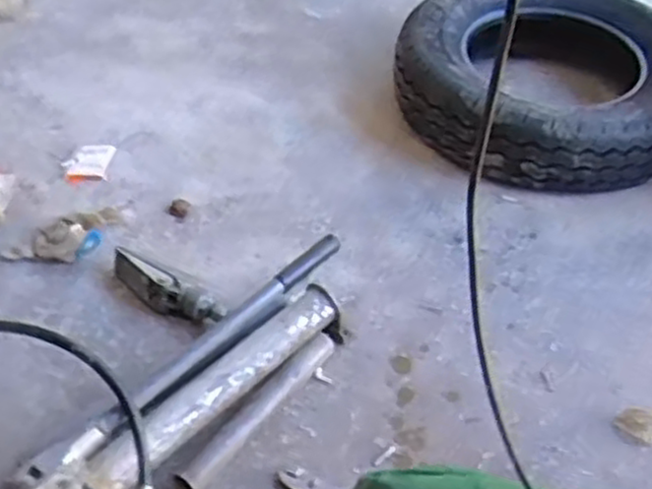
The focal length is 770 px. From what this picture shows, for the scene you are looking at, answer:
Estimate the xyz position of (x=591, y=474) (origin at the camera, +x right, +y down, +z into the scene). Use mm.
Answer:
(349, 303, 995)

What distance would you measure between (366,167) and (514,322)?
0.434m

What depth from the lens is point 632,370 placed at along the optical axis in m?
1.104

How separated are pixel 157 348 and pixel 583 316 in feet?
2.134

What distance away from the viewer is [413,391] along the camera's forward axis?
107.7 cm

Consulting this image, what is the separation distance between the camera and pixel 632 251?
1.293m

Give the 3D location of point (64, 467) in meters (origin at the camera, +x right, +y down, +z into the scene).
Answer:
(-0.280, 0.240, 0.837)

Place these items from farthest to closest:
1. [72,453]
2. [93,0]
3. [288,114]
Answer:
[93,0] → [288,114] → [72,453]

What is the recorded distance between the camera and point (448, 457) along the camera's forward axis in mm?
1007

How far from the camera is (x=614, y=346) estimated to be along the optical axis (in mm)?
1139

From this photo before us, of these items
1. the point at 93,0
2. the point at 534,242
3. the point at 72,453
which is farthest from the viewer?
the point at 93,0

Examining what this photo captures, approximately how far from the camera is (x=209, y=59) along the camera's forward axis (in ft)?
5.401

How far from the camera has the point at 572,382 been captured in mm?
1097

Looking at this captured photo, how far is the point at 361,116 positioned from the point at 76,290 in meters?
0.628

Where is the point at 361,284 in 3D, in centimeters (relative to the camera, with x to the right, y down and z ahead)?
(5.8, 6.4, 122.7)

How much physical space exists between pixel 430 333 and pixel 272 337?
0.851 ft

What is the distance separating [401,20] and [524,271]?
0.979m

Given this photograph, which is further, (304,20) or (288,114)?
(304,20)

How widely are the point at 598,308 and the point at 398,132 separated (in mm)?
514

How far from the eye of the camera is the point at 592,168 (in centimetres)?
132.6

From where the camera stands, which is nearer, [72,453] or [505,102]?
[72,453]

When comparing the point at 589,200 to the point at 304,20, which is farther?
the point at 304,20

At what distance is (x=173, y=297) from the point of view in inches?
45.07
